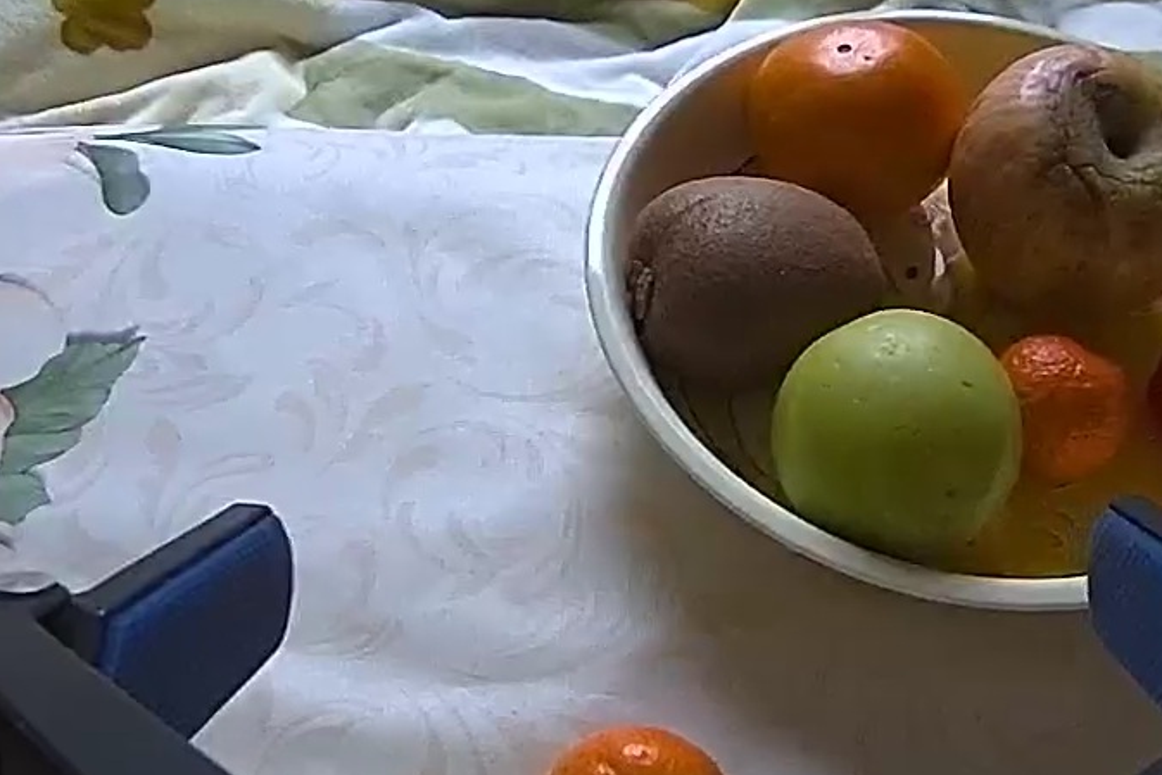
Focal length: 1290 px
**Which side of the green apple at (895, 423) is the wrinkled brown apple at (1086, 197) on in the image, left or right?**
Right

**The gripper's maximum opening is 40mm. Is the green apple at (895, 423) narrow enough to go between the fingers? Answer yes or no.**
No

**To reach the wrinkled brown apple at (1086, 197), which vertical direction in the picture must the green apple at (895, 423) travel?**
Up

